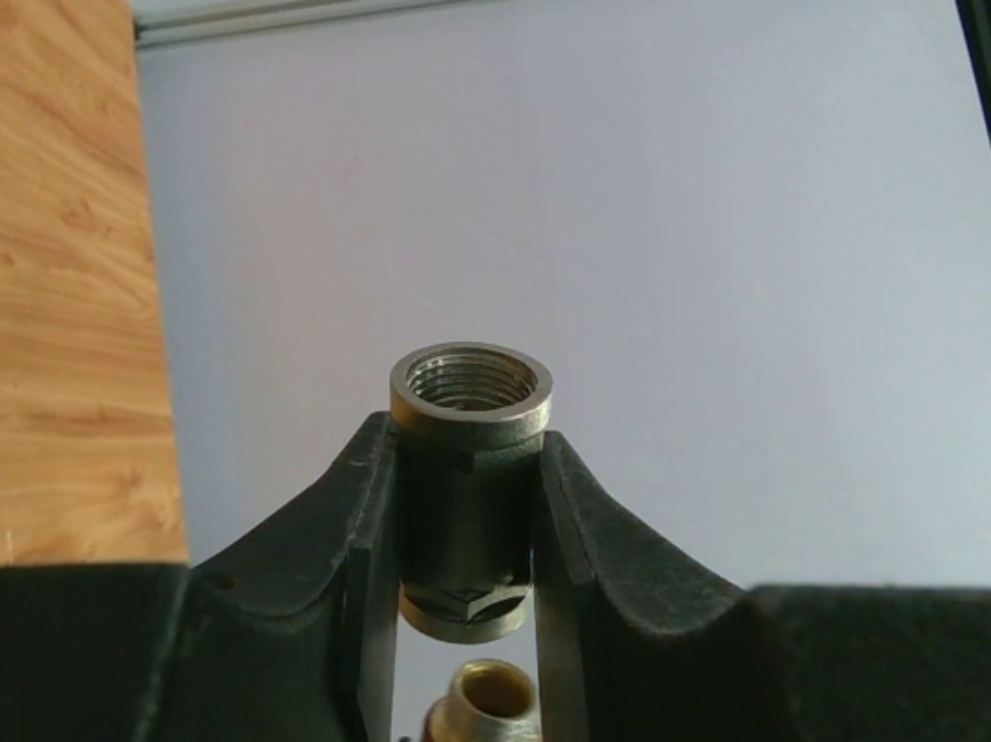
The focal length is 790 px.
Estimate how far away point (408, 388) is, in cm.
12.8
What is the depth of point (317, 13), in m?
0.907
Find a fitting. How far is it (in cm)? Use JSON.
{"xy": [468, 388], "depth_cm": 14.0}
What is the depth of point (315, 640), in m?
0.061
